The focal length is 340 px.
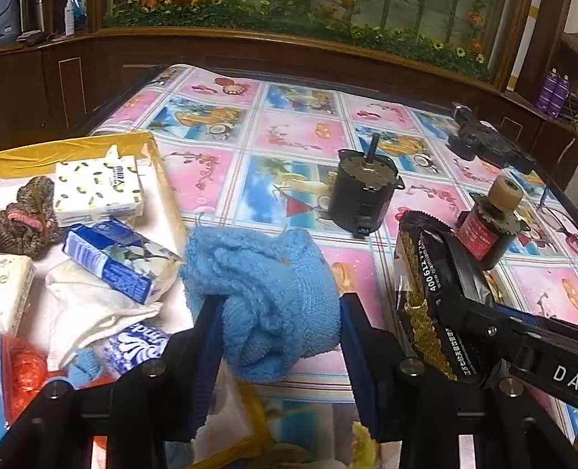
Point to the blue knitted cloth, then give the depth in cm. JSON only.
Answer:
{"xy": [261, 288], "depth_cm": 10.4}

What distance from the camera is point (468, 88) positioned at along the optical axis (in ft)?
3.990

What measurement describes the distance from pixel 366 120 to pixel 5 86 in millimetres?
1597

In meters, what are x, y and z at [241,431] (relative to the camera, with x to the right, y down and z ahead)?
(-0.027, 0.117, 0.175)

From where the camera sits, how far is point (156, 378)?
0.248 feet

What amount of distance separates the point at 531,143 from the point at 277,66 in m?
1.217

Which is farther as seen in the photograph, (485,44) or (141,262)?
(485,44)

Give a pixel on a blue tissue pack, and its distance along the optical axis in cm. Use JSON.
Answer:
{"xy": [118, 255], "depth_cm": 19.8}

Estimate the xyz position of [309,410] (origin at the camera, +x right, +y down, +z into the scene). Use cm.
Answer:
(1.3, 11.3, 19.7)

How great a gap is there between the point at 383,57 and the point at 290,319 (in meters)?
1.345

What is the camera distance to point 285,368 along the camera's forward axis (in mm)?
115

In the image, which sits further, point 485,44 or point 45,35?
point 485,44

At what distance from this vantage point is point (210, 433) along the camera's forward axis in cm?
17.1

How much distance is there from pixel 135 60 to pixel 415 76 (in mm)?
1169

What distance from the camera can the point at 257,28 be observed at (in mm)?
1181

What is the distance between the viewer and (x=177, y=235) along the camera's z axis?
0.271m

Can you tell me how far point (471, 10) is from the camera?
3.591ft

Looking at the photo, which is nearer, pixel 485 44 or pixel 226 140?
pixel 226 140

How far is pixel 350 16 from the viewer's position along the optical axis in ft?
3.794
